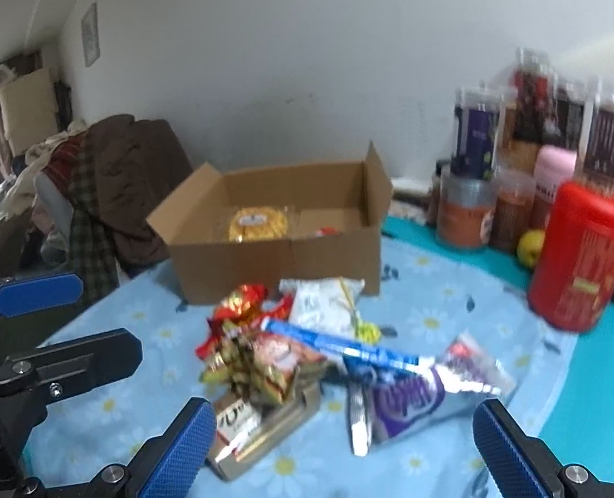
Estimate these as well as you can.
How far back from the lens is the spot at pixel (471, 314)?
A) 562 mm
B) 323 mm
B) 323 mm
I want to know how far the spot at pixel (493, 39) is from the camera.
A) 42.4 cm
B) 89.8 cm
A) 42.4 cm
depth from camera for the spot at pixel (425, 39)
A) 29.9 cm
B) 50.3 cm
B) 50.3 cm
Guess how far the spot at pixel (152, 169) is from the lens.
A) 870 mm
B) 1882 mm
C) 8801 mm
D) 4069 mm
A) 870 mm
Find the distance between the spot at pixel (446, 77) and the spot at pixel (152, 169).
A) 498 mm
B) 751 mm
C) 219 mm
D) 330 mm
B) 751 mm
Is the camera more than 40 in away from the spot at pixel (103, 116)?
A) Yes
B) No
A) Yes
